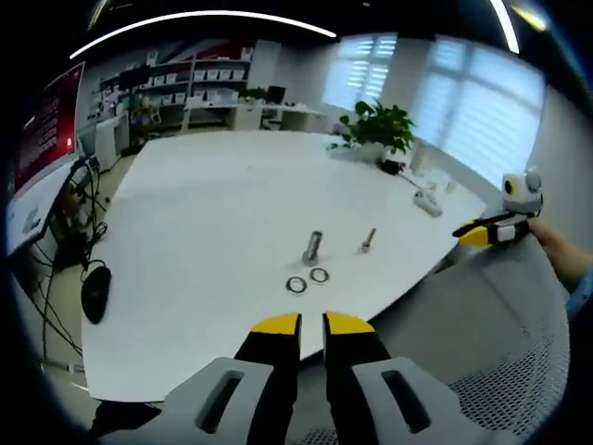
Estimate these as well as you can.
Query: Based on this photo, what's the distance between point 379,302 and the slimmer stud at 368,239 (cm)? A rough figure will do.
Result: 14 cm
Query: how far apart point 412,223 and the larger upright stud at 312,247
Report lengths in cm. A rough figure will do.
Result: 40 cm
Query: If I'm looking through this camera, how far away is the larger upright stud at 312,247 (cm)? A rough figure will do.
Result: 35 cm
